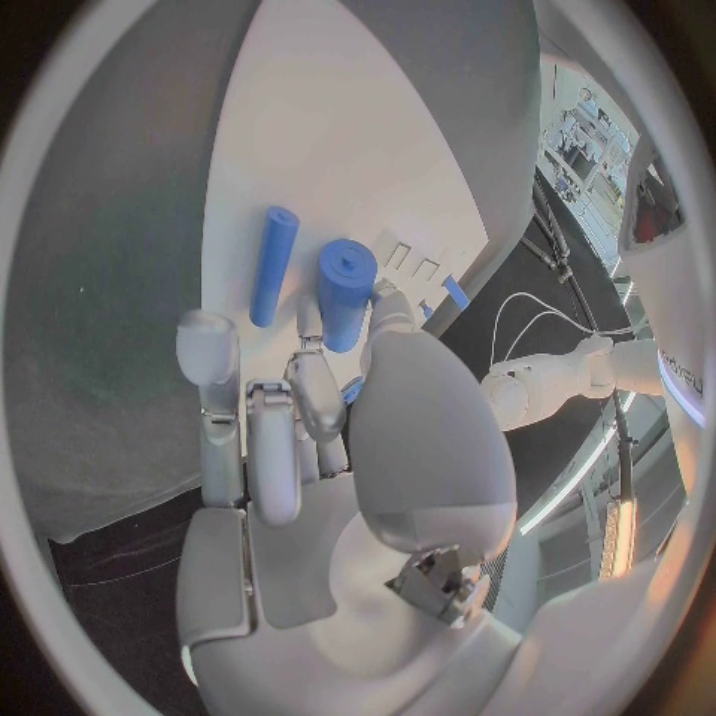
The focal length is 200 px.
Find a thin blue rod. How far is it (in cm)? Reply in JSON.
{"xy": [273, 267], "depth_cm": 7.8}
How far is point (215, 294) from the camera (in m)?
0.082
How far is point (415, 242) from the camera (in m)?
0.154
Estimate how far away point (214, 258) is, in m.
0.070
